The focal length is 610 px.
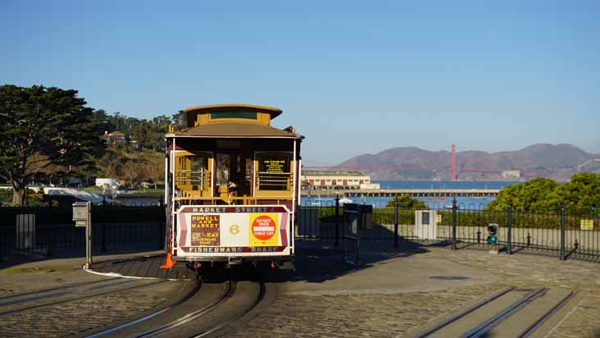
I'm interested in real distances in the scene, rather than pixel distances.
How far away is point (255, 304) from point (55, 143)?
4230cm

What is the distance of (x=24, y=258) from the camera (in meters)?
20.5

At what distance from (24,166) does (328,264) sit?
35.8 m

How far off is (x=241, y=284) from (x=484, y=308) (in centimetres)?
586

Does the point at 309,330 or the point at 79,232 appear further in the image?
the point at 79,232

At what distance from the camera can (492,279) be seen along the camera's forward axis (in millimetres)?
16750

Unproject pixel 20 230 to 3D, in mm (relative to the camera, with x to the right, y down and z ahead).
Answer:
(-9570, 2088, 20969)

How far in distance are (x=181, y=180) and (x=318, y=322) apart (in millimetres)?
5667

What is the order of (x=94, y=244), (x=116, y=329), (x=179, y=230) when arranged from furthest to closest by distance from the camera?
(x=94, y=244)
(x=179, y=230)
(x=116, y=329)

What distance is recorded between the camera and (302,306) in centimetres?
1259

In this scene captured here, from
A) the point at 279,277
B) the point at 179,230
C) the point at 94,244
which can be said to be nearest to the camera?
the point at 179,230

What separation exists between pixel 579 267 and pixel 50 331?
15777 millimetres

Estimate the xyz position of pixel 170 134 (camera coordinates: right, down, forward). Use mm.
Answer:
(-2990, -802, 14117)

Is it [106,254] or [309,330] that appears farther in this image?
[106,254]

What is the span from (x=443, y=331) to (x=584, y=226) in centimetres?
1920

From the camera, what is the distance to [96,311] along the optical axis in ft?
38.4

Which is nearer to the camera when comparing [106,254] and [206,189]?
[206,189]

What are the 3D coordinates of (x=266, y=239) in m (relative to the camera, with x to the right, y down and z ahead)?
(-0.76, 1.60, 14.03)

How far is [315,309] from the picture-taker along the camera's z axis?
1227cm

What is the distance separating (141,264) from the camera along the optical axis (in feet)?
62.7

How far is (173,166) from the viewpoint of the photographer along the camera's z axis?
14.6 metres

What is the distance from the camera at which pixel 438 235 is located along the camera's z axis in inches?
1174

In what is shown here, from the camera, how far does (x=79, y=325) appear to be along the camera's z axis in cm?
1046
